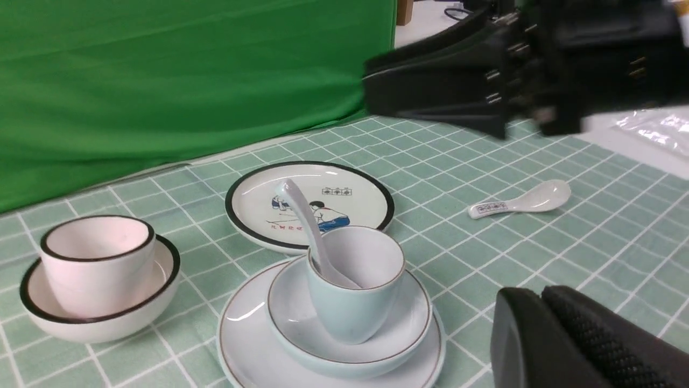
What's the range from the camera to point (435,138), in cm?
79.1cm
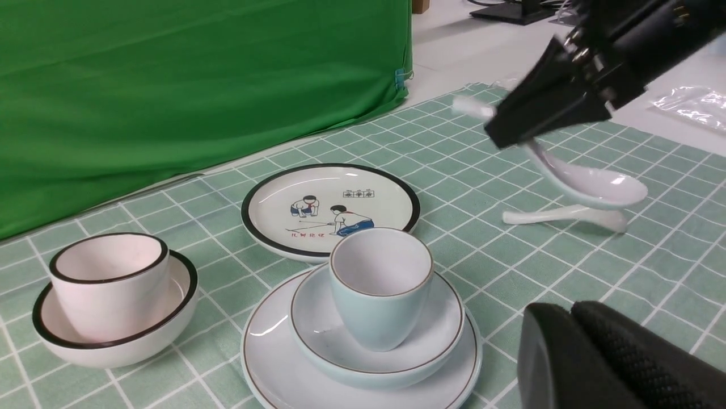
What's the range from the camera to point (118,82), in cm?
56.0cm
